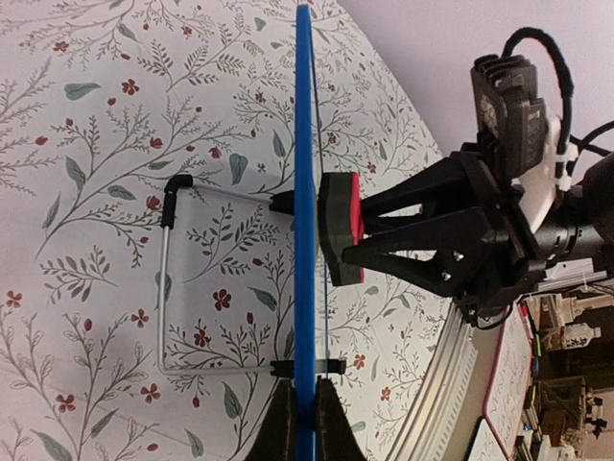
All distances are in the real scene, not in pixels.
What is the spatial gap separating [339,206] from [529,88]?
10.3 centimetres

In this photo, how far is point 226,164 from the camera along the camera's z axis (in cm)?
28.8

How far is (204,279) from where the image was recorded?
247 mm

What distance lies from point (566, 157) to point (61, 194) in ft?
0.985

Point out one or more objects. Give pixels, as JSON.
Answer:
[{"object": "thin bent wire stand", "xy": [163, 288]}]

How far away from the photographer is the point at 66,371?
161 mm

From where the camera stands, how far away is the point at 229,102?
1.011 ft

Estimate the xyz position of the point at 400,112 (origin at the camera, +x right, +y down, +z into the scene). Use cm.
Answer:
(17.2, -20.3, 54.5)

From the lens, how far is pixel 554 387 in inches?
105.34

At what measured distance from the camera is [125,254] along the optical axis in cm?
21.1

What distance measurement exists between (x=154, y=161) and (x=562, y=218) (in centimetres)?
29.9

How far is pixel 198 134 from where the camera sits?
0.276 m

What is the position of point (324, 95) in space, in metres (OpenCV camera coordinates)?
(0.028, -0.174, 0.413)

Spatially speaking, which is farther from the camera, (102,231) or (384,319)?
(384,319)

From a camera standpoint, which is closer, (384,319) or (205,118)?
(205,118)

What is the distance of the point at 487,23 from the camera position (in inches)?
17.87

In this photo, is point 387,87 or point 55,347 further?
point 387,87

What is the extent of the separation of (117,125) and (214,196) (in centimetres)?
10.4
